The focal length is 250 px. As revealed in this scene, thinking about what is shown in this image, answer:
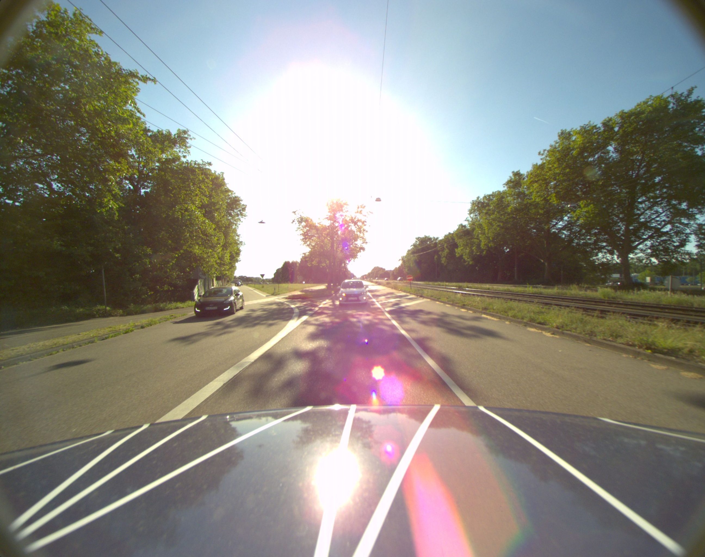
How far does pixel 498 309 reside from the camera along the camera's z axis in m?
9.46

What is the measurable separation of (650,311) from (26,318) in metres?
26.0

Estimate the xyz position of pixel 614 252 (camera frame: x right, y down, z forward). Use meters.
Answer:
(31.13, -3.39, 29.60)

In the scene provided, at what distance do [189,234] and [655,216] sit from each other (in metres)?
48.8

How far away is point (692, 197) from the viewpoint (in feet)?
71.7

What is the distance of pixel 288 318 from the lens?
11.2m

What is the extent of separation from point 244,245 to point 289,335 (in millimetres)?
67280

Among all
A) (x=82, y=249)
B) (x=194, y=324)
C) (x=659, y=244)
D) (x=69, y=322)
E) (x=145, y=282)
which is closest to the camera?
(x=194, y=324)

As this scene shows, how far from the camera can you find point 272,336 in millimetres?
7616

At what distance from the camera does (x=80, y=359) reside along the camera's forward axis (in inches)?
233

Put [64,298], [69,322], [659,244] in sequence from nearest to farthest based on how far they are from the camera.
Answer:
[69,322] → [64,298] → [659,244]

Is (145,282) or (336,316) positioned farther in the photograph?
(145,282)

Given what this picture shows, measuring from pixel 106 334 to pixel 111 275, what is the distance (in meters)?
10.3

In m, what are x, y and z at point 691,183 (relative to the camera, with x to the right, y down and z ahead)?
(27.35, -7.91, 20.07)

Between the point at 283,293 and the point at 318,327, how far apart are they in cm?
2607

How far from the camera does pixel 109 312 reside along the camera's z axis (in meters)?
13.2

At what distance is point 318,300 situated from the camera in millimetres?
19353

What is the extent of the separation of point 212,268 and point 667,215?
152ft

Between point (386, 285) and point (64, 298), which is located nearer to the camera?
point (64, 298)

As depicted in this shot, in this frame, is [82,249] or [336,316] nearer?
[336,316]

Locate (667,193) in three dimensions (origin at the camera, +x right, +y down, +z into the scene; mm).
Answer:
(28210, -7864, 22308)

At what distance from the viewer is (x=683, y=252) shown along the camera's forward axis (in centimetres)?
2771

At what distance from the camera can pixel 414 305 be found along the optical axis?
14.2m
